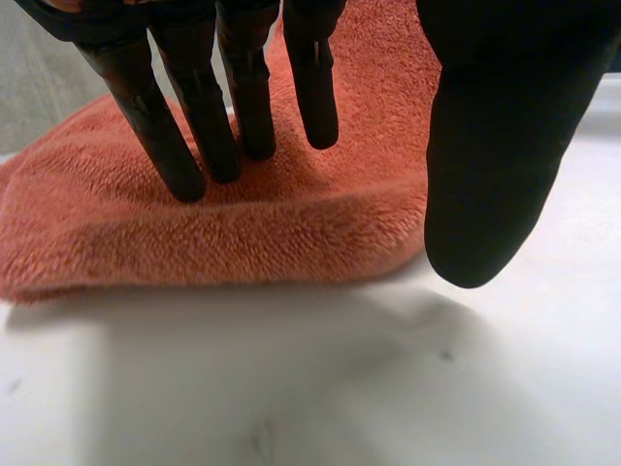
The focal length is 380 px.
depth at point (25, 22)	533 mm
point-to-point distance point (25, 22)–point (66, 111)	121 mm
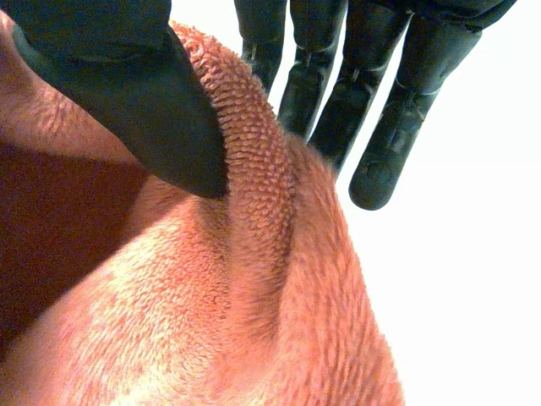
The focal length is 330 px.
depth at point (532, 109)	502 mm
